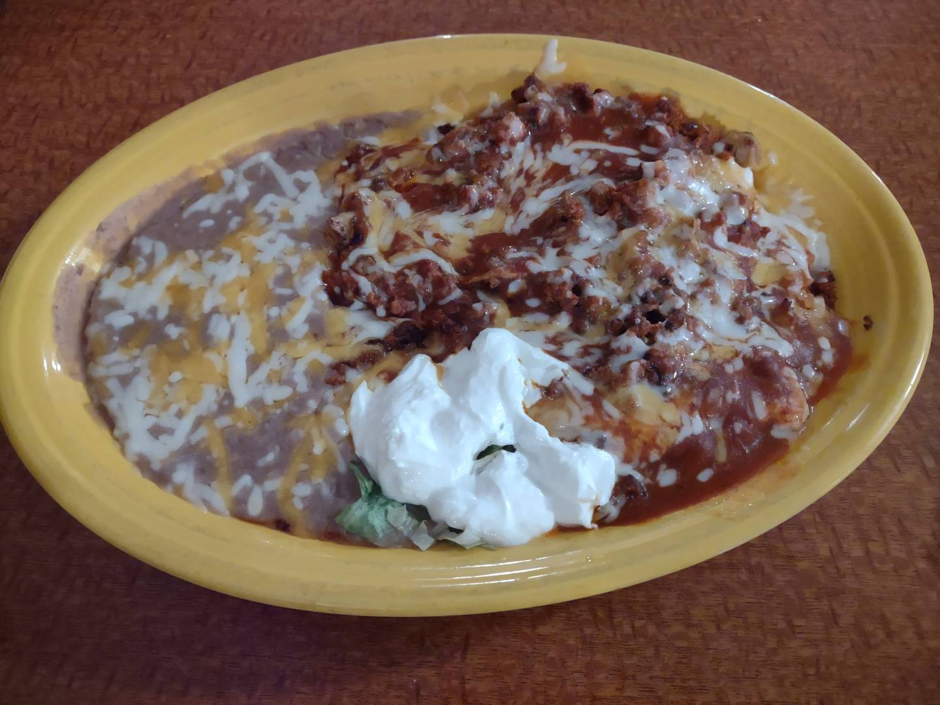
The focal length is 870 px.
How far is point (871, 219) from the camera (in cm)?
34.6
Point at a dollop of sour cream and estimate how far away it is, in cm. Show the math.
Position in the image: (467, 422)
Edge pixels: (356, 390), (606, 501)
Size in pixels = √((606 - 356)² + (501 - 390)²) = 274 px
Actual size ≈ 9.2 cm
Distance = focal length × actual size / size in pixels = 870 × 9.2 / 274 = 29.2 cm
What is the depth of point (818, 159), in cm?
35.8
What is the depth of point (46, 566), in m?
0.306
